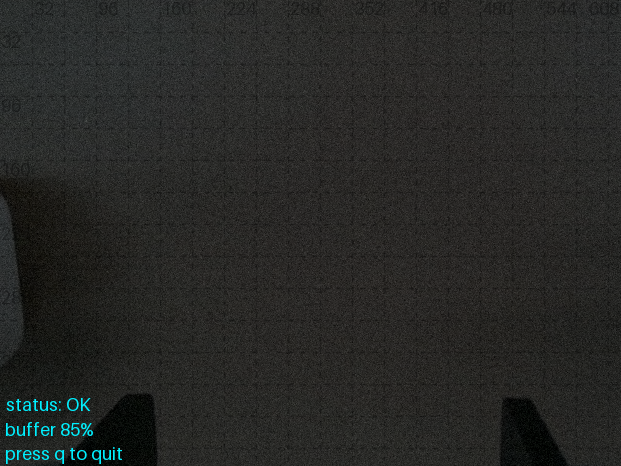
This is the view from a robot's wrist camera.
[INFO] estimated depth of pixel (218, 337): 609 mm
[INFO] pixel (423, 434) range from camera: 605 mm
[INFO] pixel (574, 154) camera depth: 532 mm
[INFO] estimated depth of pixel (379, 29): 531 mm
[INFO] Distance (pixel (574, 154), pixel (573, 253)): 96 mm
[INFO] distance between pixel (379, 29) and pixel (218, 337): 339 mm
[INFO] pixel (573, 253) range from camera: 551 mm
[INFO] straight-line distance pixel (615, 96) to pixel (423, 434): 384 mm
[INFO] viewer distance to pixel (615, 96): 517 mm
